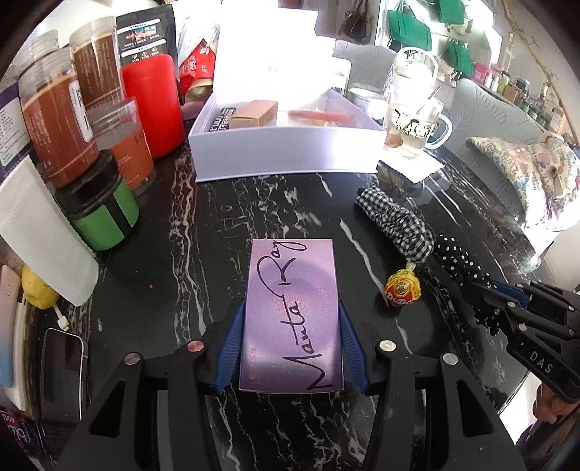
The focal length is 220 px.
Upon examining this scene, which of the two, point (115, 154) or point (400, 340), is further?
point (115, 154)

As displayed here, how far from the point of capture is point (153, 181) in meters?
0.236

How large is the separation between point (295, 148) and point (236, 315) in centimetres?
18.7

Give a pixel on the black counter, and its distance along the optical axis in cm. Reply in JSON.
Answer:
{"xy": [203, 253], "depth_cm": 17.5}

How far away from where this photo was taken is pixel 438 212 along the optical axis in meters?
0.227

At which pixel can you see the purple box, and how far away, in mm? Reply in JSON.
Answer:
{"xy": [291, 319], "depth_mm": 110}

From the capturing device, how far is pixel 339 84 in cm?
44.3

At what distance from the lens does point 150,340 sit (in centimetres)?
12.7

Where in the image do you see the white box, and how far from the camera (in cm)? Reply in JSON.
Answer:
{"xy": [286, 152], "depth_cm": 22.6}

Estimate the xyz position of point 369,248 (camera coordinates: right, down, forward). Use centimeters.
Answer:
(7.1, 0.3, 18.7)

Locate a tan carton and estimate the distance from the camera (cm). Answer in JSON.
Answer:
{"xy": [253, 114], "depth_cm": 26.6}

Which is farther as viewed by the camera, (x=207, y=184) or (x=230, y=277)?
(x=207, y=184)

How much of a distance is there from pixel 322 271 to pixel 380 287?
0.221 ft

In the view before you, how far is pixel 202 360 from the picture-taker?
7.1 cm

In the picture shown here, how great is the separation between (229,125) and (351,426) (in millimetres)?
346

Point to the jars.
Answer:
(58,119)

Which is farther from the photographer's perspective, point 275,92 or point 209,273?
point 275,92

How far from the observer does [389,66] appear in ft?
1.609

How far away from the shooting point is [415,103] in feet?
0.710

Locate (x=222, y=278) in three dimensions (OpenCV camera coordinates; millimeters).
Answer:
(-51, 25, 163)

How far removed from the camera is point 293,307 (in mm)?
113

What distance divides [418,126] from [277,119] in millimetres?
233
